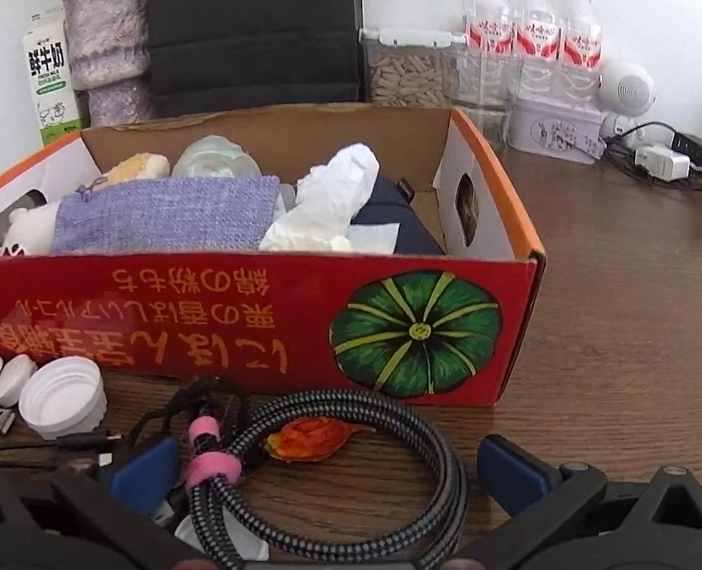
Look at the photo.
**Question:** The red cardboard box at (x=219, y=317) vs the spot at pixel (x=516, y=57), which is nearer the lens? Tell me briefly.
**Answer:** Closer: the red cardboard box at (x=219, y=317)

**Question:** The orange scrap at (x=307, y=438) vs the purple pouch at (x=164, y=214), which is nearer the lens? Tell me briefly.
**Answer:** Closer: the orange scrap

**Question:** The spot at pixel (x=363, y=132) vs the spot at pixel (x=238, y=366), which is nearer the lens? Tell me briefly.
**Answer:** Closer: the spot at pixel (x=238, y=366)

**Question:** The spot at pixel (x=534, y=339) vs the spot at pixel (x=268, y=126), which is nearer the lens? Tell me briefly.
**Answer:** Closer: the spot at pixel (x=534, y=339)

